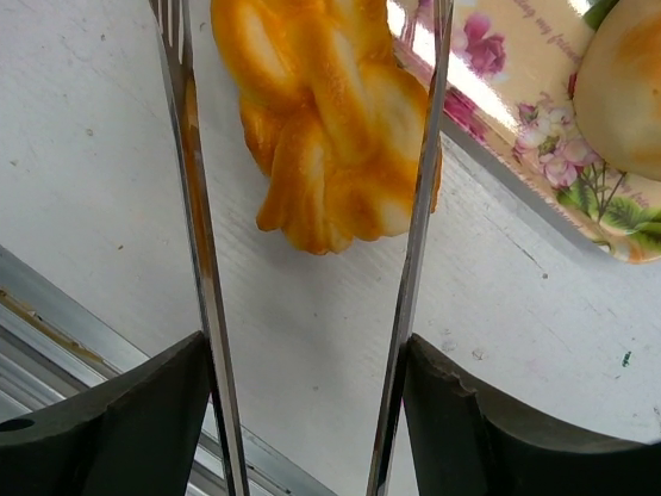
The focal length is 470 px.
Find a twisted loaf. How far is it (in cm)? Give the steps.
Pixel: (325, 105)
Edges: (244, 132), (425, 90)
Apparent size = √((425 - 244)² + (132 - 90)²) = 186 px
True size ≈ 6.8 cm
Depth = focal length · true size / apparent size = 470 · 6.8 / 186 = 17.2 cm
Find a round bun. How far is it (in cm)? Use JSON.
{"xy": [647, 87], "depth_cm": 15.4}
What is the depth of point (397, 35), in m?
0.19
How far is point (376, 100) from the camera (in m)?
0.16
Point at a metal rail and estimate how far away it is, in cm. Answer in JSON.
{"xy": [16, 302], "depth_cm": 22.5}
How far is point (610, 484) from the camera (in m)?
0.05
